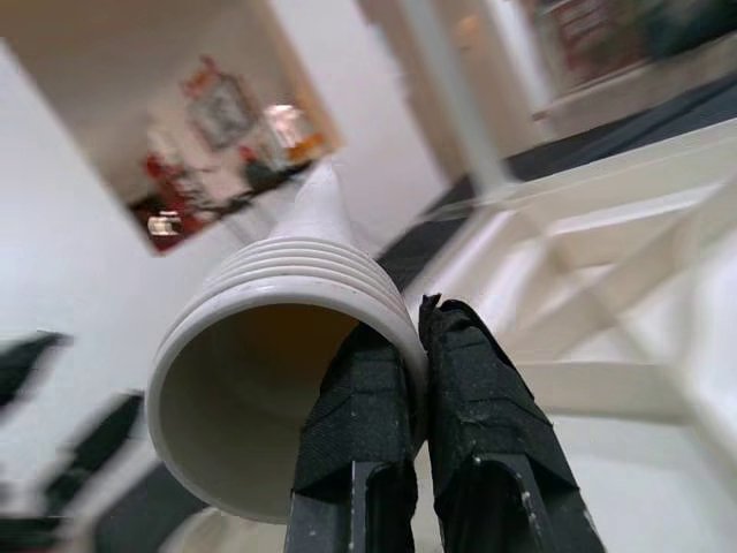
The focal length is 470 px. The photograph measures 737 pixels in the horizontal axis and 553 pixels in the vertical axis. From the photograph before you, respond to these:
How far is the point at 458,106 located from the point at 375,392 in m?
0.55

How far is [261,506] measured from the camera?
0.09m

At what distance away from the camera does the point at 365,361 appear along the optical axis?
71 millimetres

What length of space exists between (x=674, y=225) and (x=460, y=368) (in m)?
0.33

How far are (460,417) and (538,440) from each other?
0.01 metres

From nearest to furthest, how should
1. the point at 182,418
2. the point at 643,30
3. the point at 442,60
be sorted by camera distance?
the point at 182,418 < the point at 442,60 < the point at 643,30

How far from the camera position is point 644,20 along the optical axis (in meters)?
0.97

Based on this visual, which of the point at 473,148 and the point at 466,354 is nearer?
the point at 466,354

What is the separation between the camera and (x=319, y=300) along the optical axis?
7.2 centimetres

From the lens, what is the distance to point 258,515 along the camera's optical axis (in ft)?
0.28

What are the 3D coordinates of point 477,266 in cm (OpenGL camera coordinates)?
(11.0, 0.6, -47.0)

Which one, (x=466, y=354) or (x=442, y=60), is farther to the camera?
(x=442, y=60)

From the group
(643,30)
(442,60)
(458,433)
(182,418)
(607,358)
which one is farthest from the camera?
(643,30)

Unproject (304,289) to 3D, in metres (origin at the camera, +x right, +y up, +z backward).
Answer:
(-0.010, -0.003, -0.072)

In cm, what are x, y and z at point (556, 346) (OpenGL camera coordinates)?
(12.2, -4.7, -30.2)

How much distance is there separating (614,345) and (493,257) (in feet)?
0.72

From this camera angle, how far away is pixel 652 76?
1.00m

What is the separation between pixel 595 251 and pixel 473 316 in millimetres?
334

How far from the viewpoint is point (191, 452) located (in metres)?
0.08

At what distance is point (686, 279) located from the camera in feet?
1.00

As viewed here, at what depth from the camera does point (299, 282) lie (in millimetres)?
73

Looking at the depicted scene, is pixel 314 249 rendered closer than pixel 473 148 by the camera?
Yes
